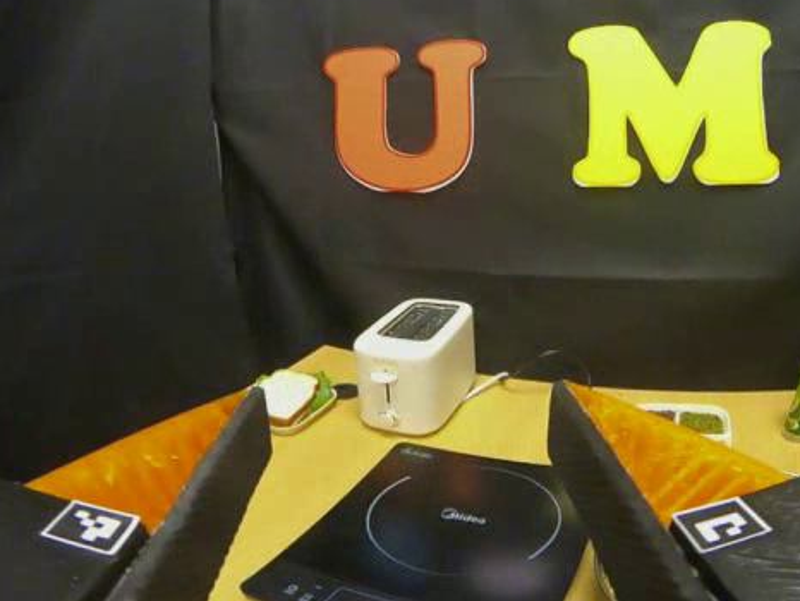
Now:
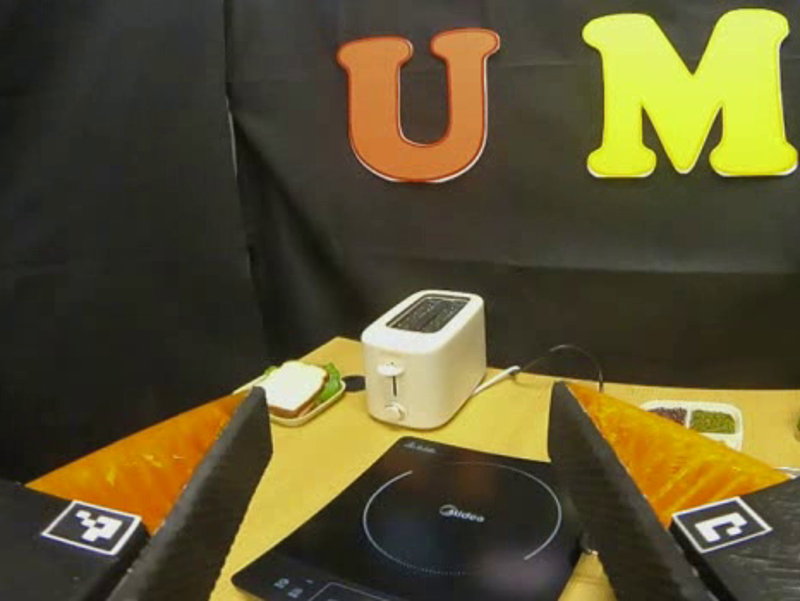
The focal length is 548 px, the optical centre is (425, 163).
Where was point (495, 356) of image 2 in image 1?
[484, 362]
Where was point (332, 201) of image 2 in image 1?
[318, 211]
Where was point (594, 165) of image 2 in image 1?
[580, 175]
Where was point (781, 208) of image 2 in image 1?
[764, 216]
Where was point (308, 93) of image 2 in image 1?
[294, 103]
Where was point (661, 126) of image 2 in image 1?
[646, 136]
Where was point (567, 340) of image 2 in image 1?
[555, 346]
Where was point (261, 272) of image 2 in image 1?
[247, 281]
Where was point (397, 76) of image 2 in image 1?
[383, 86]
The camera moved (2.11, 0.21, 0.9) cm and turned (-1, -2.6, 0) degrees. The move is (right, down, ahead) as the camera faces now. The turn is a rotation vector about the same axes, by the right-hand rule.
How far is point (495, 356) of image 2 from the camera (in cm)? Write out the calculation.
Match in image 1: (484, 362)
Lens distortion: too large to triangulate
Depth ≈ 90.8 cm
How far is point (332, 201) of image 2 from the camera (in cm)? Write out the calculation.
Match in image 1: (318, 211)
Lens distortion: small
With the camera's turn undone = (318, 211) rotated by (1, 2.6, 0) degrees = (344, 201)
Disparity in x = 344 − 332 = 12 px
Pixels from centre = 344 − 425 = -81 px
Depth = (focal length × move right − pixels from centre × move ahead) ÷ disparity = (548 × 2.11 − (-81) × 0.9) ÷ 12 = (1156.28 − (-72.9)) ÷ 12 = 1229.18 ÷ 12 = 102.4 cm
